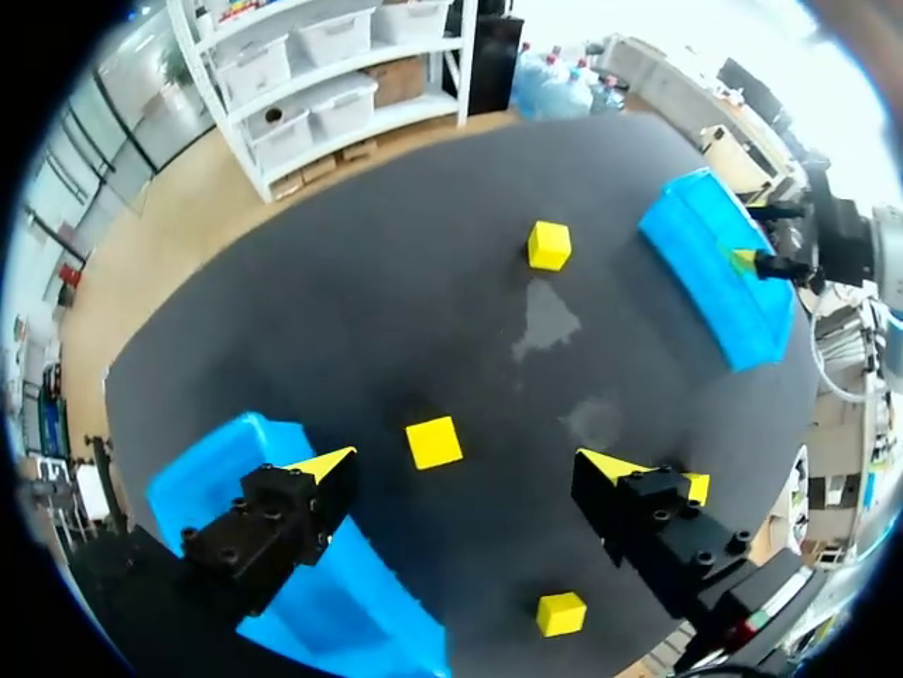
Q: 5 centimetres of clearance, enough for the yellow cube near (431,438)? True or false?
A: True
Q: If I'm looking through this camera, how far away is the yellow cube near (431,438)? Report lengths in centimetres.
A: 18.9
